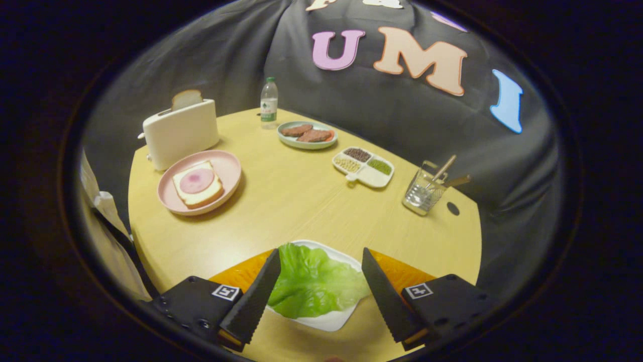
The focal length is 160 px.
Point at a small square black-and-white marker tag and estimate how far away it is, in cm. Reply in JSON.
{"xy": [418, 290], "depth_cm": 6.0}
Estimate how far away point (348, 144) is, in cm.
56.8
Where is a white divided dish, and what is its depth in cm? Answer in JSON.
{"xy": [371, 176], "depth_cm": 40.9}
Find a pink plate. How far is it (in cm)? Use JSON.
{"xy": [226, 165], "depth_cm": 33.8}
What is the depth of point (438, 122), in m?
0.445
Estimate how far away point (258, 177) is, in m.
0.357
